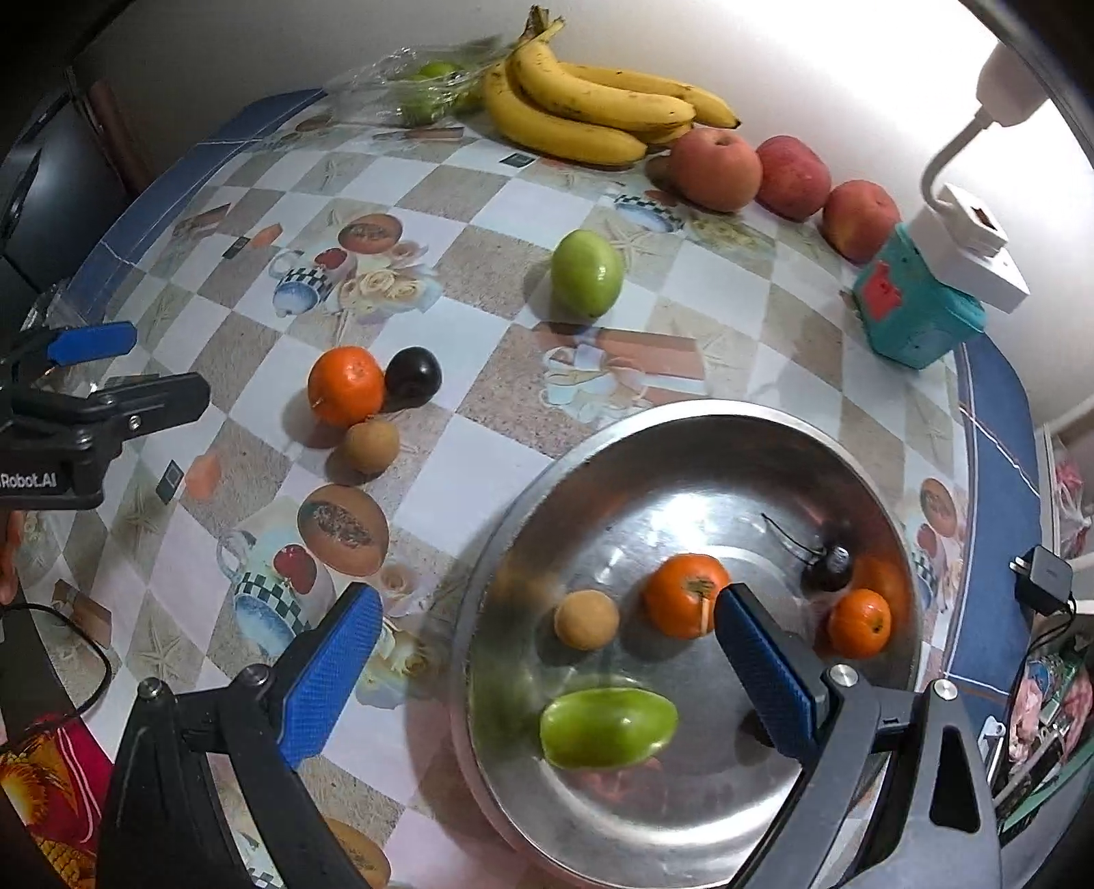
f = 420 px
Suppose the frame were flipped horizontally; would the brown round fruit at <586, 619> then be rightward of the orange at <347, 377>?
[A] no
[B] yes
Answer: A
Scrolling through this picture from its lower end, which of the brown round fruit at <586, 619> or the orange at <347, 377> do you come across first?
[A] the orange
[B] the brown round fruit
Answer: B
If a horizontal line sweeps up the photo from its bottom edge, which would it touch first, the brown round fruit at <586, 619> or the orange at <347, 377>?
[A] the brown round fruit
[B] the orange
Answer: A
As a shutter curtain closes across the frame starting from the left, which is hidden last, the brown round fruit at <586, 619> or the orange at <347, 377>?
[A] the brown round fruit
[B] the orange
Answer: A
